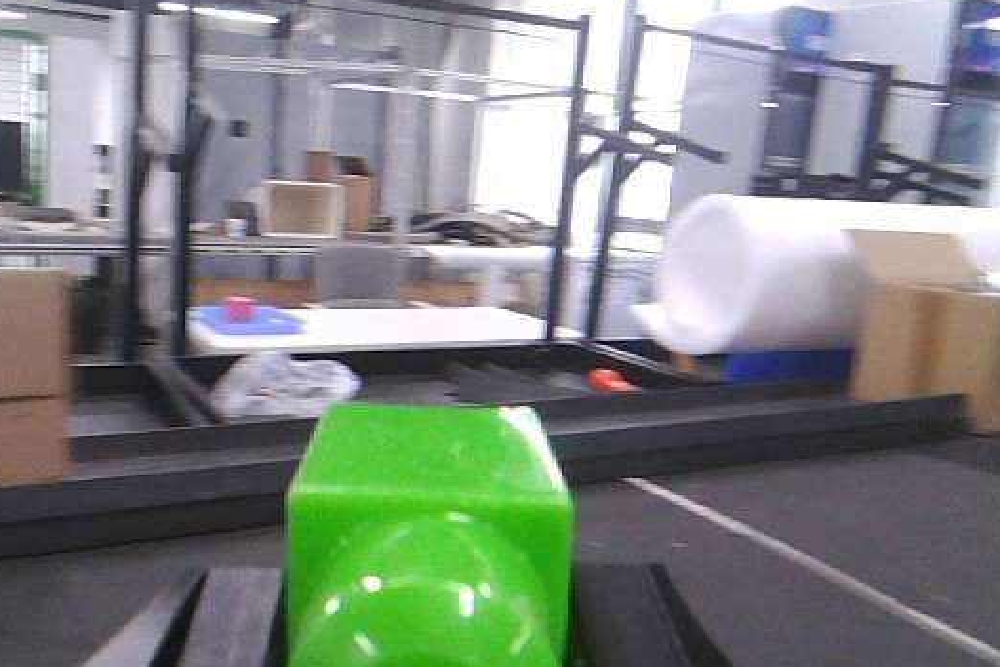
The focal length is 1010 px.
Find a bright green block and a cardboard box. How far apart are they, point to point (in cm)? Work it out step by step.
Bright green block: pixel (431, 513), depth: about 10.9 cm
Cardboard box: pixel (938, 334), depth: about 174.3 cm
Offset in the image plane: about 90.0 cm
Depth offset = 174.3 - 10.9 = 163.4 cm
Distance = sqrt(offset in the image plane^2 + depth offset^2) = sqrt(90.0^2 + 163.4^2) = 186.5 cm
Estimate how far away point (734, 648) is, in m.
0.926
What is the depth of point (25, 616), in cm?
89.4
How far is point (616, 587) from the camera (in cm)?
11.5
